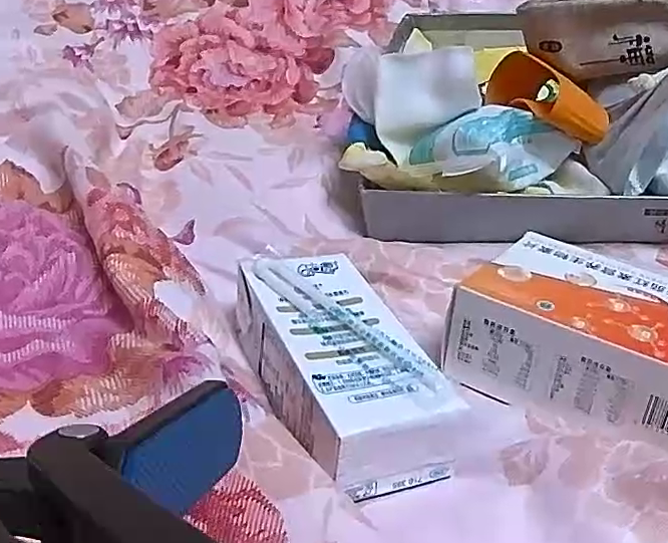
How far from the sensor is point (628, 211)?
38.5 cm

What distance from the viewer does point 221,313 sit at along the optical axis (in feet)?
1.063

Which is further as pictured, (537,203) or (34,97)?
(34,97)

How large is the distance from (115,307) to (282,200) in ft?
0.499

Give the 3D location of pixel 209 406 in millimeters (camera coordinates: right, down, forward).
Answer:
(-22, 24, 130)

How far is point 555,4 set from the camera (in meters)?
0.427

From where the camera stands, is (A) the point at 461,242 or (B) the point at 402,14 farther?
(B) the point at 402,14

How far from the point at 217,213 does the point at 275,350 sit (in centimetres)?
13.0

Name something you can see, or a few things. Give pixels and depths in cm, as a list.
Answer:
- orange cup [551, 98]: 41.1 cm
- orange box [611, 344]: 26.7 cm
- white carton [340, 364]: 27.1 cm
- grey tray [636, 219]: 38.7 cm
- beige drawstring pouch [621, 28]: 42.8 cm
- floral bedsheet [4, 159]: 38.7 cm

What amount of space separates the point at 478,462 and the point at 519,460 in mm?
15

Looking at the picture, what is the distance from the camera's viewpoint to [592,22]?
16.96 inches

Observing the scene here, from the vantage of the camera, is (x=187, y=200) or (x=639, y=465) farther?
(x=187, y=200)

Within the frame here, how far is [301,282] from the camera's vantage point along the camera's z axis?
1.040 feet

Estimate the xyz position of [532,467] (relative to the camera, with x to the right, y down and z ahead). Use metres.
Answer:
(0.071, 0.073, 0.264)

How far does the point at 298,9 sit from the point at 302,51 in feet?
0.195

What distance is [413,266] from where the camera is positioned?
37.8 cm

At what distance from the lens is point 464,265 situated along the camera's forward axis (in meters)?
0.385

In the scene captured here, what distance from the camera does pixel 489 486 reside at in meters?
0.260
